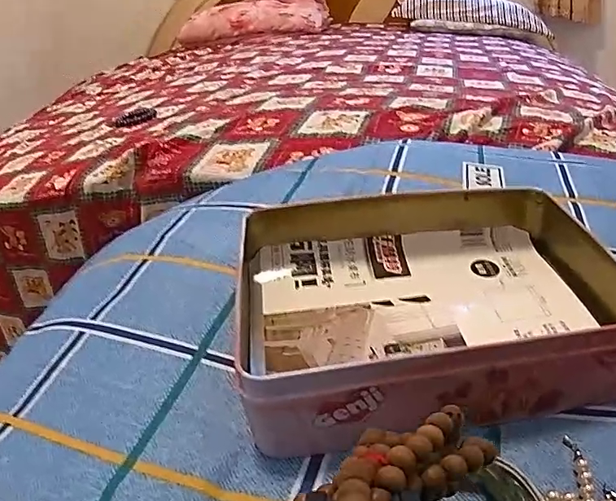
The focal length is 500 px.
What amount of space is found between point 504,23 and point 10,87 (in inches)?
87.19

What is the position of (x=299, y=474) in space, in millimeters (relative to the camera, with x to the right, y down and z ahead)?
(-5, 93, 195)

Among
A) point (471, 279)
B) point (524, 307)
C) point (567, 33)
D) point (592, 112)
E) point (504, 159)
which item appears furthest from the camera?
point (567, 33)

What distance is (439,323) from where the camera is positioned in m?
0.27

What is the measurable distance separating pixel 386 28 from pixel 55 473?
2.13 m

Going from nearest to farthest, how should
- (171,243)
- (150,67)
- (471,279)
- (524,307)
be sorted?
(524,307)
(471,279)
(171,243)
(150,67)

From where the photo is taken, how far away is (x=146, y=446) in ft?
0.67

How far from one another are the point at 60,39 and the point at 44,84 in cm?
29.3

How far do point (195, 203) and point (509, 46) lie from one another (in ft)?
5.08

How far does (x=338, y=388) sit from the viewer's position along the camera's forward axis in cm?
18.7

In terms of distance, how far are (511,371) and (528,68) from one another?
1154 millimetres

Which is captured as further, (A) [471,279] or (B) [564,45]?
(B) [564,45]

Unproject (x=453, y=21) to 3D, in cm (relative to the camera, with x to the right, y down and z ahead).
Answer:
(54.8, -96.3, 183.7)

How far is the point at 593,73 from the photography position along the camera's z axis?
2.08 metres

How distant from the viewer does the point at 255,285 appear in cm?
31.4

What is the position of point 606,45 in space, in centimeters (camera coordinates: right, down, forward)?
(137.6, -110.1, 199.5)

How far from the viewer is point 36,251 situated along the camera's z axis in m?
0.68

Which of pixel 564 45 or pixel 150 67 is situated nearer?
pixel 150 67

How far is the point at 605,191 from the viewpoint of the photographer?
1.310 feet

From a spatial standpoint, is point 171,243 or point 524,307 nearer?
point 524,307

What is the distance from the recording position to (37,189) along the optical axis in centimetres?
64.5

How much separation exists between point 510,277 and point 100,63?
2.83 meters

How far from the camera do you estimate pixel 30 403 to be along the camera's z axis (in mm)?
228
